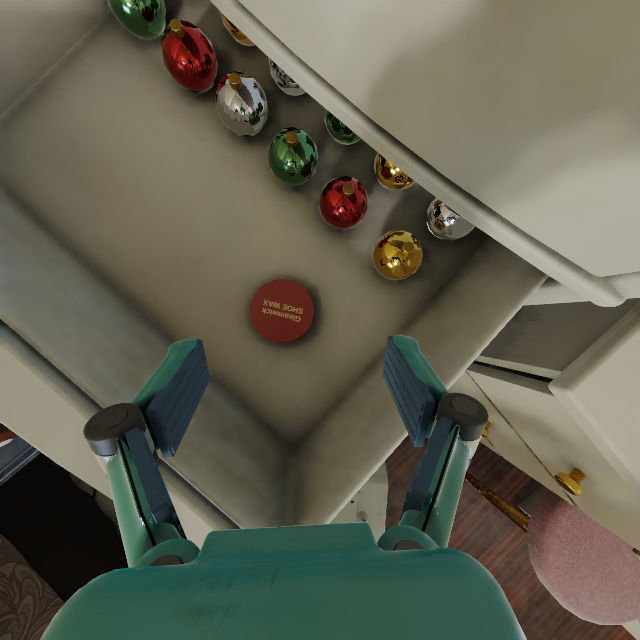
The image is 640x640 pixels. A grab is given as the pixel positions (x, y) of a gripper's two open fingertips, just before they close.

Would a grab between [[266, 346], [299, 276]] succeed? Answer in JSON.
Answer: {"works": true}

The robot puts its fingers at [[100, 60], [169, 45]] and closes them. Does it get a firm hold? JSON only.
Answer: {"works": false, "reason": "finger_hits_object"}

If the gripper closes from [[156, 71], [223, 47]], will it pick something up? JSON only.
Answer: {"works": true}

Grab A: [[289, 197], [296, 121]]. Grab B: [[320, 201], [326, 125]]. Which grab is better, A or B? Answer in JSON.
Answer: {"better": "A", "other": "slips"}

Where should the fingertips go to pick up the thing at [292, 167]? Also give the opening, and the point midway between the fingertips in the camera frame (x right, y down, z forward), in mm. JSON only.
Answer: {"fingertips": [[261, 142], [323, 173]], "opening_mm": 73, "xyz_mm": [-29, -173, 298]}

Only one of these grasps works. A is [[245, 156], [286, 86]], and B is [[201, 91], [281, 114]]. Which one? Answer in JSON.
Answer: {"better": "B", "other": "slips"}

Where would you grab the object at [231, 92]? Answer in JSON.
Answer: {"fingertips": [[207, 114], [276, 98]]}

